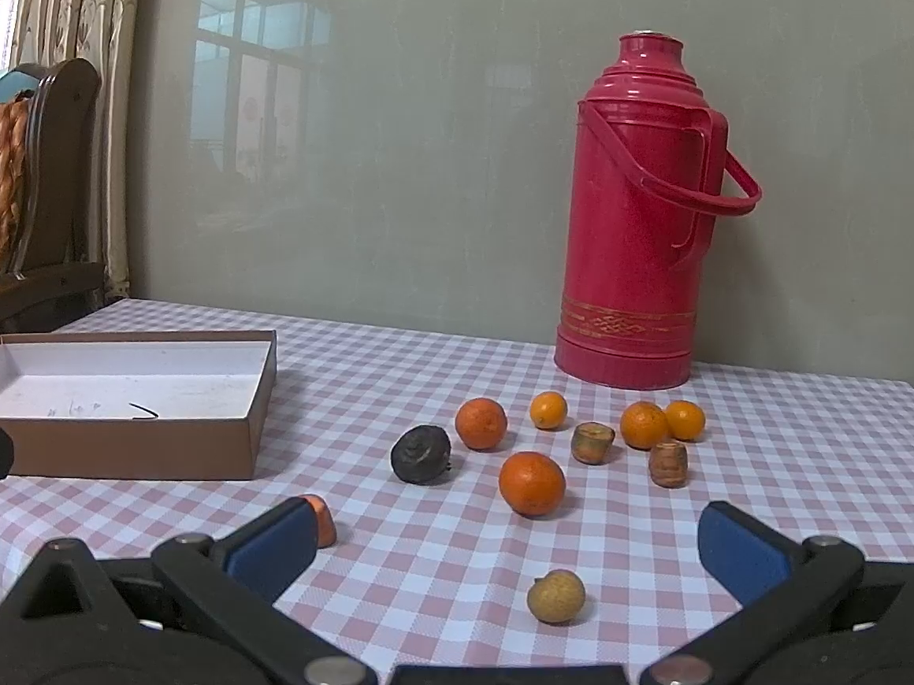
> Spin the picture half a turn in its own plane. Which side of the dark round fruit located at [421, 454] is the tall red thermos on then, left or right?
Left
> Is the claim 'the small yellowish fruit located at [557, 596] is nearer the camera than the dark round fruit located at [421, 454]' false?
No
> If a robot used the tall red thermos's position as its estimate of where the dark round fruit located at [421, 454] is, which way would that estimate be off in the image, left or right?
Right
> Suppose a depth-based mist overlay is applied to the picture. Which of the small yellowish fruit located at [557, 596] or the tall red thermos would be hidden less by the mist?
The small yellowish fruit
